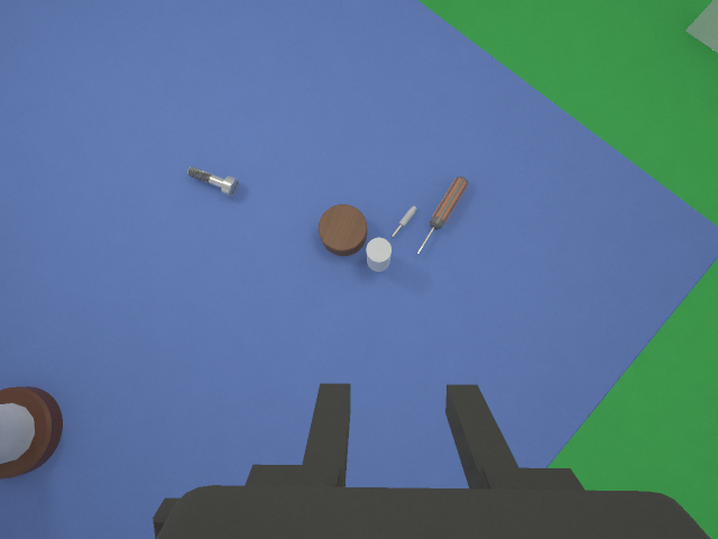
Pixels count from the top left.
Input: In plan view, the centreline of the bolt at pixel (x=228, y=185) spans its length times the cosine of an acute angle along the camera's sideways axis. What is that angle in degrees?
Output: About 22 degrees.
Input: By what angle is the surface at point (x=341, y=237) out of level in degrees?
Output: About 0 degrees.
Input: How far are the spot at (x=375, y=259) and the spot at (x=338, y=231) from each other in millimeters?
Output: About 59 mm.
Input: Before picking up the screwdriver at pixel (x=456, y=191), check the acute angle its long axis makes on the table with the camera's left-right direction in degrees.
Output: About 58 degrees.
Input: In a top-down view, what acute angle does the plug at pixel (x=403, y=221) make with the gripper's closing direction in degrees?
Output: About 53 degrees.
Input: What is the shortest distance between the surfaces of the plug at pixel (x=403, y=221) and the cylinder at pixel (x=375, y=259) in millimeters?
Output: About 17 mm.
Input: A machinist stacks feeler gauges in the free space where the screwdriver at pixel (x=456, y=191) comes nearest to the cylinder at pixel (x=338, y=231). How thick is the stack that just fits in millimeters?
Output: About 59 mm.
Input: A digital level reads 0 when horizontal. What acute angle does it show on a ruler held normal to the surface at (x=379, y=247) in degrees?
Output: About 90 degrees.
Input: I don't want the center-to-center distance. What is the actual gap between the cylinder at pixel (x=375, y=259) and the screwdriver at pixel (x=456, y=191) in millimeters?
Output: About 30 mm.
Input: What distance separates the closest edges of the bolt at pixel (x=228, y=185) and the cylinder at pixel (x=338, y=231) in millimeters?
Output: About 110 mm.
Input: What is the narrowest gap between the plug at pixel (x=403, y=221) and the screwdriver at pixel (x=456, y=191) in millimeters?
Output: About 20 mm.
